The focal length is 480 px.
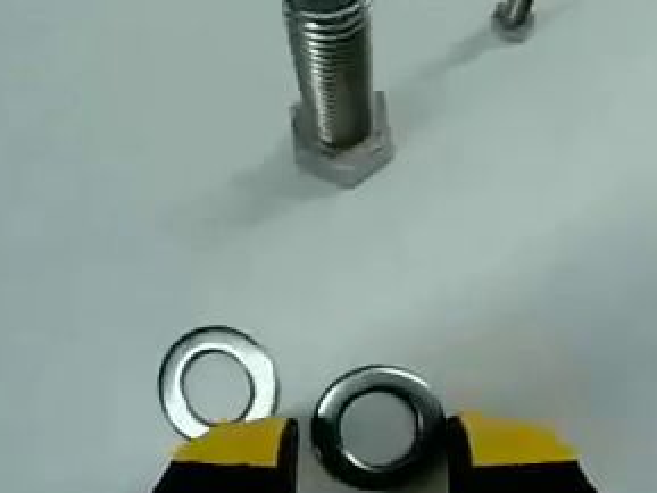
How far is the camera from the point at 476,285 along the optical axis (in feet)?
0.443

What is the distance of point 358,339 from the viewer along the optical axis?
0.440 feet

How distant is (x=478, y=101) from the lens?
150mm

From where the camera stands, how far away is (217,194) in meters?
0.149

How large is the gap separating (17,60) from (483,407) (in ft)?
0.764

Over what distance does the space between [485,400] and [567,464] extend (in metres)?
0.053

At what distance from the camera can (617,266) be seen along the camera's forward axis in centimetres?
13.2

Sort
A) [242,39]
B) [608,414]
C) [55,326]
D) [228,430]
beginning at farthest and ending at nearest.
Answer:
[242,39] > [55,326] > [608,414] > [228,430]

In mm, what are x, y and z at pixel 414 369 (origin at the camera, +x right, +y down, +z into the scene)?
(24, 35, 131)

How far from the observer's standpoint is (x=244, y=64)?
6.35 inches

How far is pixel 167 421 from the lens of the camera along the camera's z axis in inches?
5.21

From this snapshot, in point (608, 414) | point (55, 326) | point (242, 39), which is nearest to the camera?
point (608, 414)

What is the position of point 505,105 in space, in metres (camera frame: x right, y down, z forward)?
(0.059, -0.047, 0.149)

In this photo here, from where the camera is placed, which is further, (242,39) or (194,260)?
(242,39)

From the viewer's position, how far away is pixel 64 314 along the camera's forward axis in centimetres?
14.3

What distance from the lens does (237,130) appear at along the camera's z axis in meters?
0.154

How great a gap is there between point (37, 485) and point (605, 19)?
0.277 meters

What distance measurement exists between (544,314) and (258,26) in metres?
0.141

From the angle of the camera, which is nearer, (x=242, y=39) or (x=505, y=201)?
(x=505, y=201)

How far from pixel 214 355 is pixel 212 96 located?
8.7 cm

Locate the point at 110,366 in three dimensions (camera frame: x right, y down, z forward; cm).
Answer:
(-6.9, 3.9, 13.8)

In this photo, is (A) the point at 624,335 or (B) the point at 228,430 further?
(A) the point at 624,335

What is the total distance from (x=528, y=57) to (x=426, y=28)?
0.128ft
